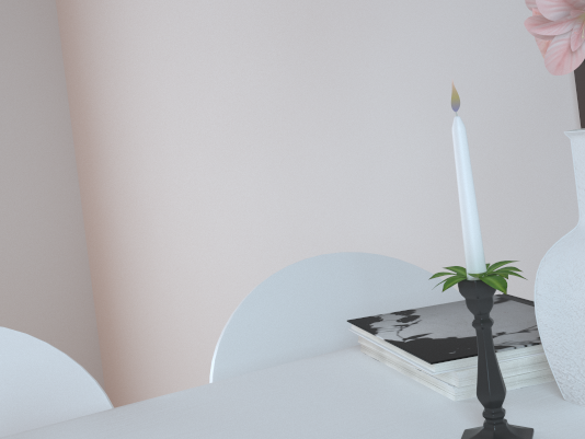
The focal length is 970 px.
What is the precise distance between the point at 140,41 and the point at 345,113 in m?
1.01

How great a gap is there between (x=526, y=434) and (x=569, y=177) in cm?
69

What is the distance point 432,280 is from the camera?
54.5 inches

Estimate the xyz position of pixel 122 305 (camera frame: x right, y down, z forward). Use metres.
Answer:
(-0.55, 0.28, 3.13)

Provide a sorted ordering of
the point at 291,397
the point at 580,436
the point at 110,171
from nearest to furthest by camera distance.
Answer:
the point at 580,436 < the point at 291,397 < the point at 110,171

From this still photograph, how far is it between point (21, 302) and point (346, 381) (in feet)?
7.85

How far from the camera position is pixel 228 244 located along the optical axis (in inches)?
94.8

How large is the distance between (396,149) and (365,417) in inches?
36.0

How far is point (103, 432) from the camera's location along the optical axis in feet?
3.17

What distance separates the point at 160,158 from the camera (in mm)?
2693

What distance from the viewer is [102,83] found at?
9.84ft

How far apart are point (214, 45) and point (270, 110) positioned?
29 centimetres

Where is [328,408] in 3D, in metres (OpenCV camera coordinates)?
(0.03, 0.18, 0.96)

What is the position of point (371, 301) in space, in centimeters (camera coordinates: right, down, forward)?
(11, 11, 135)

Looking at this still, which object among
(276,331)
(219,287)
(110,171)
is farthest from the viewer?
(110,171)

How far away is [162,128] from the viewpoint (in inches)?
104

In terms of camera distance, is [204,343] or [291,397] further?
[204,343]

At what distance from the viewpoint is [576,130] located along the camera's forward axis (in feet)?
2.81

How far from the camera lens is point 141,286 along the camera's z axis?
2.95m

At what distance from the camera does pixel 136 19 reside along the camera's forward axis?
8.85 feet

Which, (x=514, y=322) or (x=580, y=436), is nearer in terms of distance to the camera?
(x=580, y=436)

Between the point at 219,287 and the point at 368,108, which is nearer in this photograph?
the point at 368,108

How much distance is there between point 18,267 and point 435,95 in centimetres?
199
